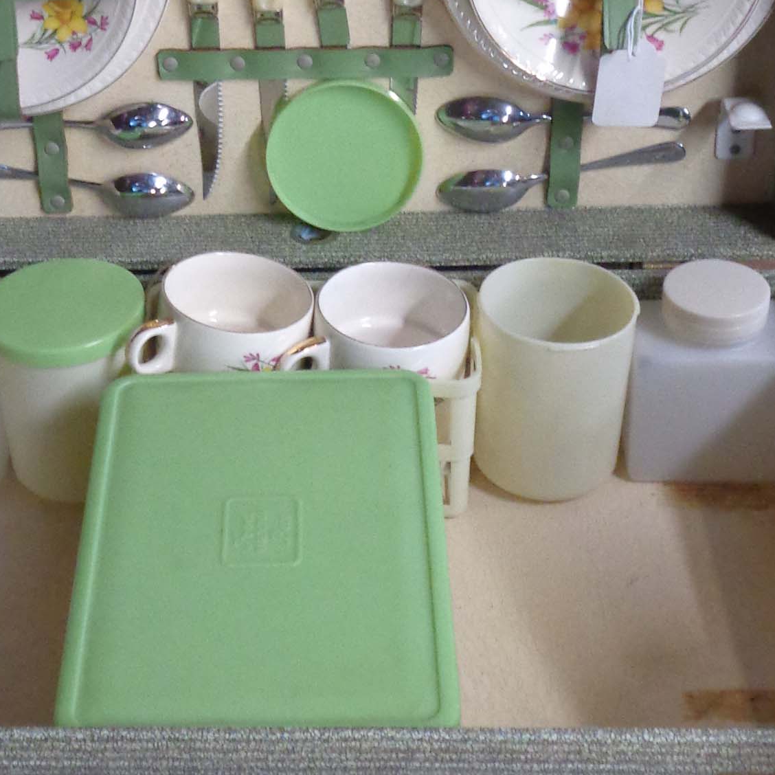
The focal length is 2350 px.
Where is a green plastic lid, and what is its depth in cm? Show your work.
Location: (261, 557)
Edges: (69, 619), (439, 499)
Size in the image = √((439 - 69)² + (619 - 499)²) = 389 px
True size ≈ 17.0 cm
Distance = focal length · true size / size in the image = 2350 · 17.0 / 389 = 102.7 cm
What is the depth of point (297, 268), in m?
1.201
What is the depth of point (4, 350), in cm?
112.1
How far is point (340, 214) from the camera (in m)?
1.206
